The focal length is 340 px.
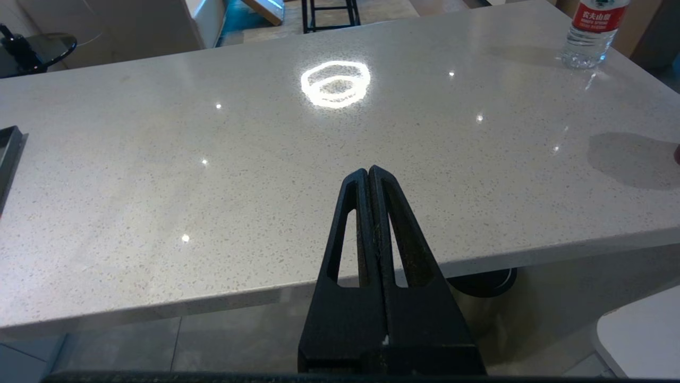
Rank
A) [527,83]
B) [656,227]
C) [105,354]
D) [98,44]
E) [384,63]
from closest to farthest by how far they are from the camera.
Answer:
[656,227]
[527,83]
[384,63]
[105,354]
[98,44]

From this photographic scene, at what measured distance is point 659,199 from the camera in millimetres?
372

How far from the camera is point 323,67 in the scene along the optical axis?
631 millimetres

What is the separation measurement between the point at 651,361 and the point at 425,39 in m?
0.592

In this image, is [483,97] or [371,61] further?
[371,61]

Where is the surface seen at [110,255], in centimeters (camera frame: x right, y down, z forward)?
(-26.9, 6.8, 39.7)

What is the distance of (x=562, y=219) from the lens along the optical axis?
0.367 metres

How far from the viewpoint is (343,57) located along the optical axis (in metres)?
0.648

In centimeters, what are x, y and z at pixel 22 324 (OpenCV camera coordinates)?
(-32.8, 13.1, 35.2)

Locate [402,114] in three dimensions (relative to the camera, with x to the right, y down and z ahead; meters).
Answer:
(0.094, -0.122, 0.514)

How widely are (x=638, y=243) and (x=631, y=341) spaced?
0.107 m

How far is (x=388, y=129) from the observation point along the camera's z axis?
49.3 cm

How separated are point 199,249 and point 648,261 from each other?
656 millimetres

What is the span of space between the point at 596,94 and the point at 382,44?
1.219 ft

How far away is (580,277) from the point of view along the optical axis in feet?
2.249

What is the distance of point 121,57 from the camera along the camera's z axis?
2020 mm

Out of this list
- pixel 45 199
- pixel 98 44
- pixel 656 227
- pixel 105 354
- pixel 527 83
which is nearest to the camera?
pixel 656 227

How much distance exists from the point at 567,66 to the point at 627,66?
9.0cm

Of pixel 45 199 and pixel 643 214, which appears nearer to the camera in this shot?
pixel 643 214

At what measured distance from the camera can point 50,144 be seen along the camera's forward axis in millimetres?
557

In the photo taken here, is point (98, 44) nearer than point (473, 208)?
No

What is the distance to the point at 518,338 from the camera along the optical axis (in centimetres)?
97.3

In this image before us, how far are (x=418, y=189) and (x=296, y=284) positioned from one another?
18.2cm
